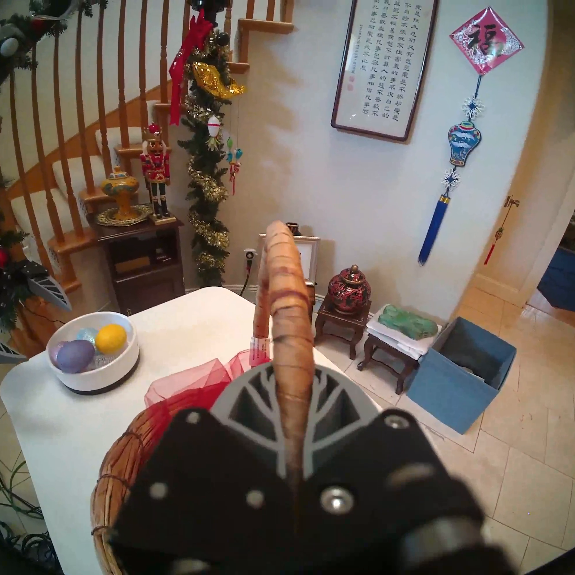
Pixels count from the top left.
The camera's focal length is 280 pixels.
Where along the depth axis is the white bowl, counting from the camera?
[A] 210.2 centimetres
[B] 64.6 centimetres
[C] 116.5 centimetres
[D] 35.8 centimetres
[D] 35.8 centimetres
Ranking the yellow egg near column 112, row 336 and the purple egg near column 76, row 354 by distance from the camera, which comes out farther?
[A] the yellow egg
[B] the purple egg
[A] the yellow egg
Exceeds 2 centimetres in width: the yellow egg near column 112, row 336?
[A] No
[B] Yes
[B] Yes
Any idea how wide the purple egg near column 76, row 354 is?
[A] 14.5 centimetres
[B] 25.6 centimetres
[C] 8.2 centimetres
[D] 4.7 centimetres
[D] 4.7 centimetres
